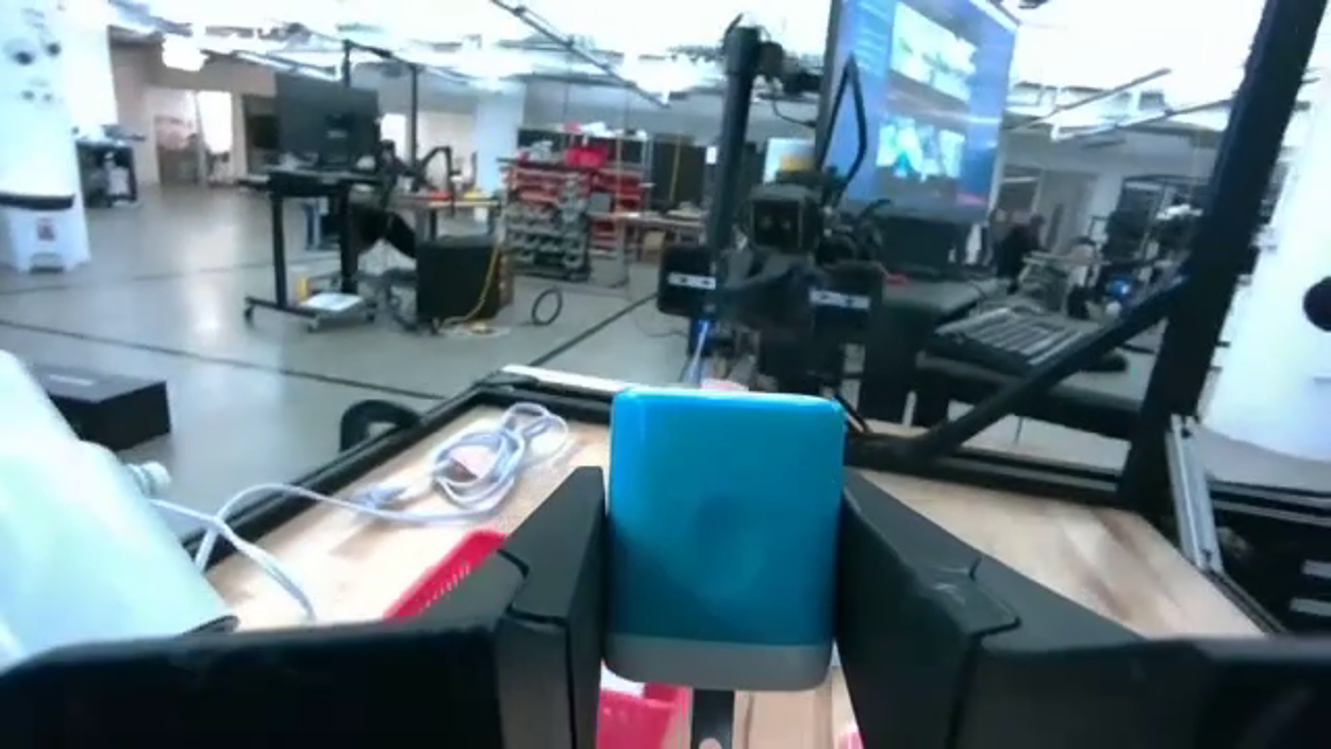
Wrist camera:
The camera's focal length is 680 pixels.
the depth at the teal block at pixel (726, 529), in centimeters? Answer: 8.6 centimeters
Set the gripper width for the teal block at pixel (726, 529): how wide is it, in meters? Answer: 0.029 meters
